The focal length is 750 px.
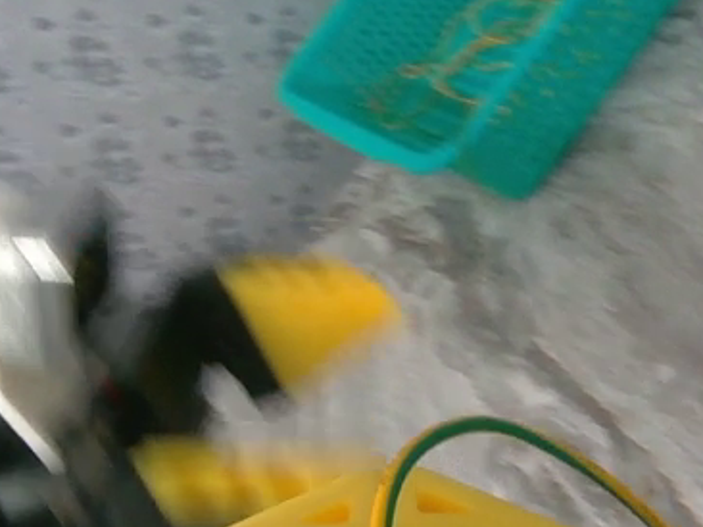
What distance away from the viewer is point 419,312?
0.54 meters

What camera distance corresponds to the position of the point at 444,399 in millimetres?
489

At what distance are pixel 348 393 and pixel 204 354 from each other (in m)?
0.27

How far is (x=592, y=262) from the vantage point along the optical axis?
0.46m

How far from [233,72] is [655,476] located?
47.5 cm

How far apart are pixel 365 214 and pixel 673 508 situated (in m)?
0.35

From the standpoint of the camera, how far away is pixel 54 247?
0.20 m

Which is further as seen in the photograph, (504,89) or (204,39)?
(204,39)

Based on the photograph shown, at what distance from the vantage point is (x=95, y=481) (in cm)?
21.6

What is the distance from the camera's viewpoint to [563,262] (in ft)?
1.57

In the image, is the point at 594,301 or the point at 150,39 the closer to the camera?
the point at 594,301

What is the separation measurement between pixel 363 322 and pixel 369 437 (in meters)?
0.25

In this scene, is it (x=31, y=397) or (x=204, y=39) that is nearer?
(x=31, y=397)

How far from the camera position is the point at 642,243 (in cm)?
44.5

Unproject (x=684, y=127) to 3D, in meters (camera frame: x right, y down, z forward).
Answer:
(0.211, -0.086, 0.464)

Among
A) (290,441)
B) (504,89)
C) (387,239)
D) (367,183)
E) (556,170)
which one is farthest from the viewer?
(367,183)

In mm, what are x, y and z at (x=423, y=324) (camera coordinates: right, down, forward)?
(51, 42, 535)

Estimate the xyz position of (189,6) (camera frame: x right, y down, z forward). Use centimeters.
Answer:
(-13.7, -21.6, 62.4)

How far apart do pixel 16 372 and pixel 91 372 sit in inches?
0.97

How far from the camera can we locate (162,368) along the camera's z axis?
26.0cm

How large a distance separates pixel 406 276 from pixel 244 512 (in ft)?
1.27

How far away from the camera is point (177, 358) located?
0.898 ft

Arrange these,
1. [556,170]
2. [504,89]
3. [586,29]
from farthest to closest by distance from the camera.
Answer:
[556,170]
[586,29]
[504,89]
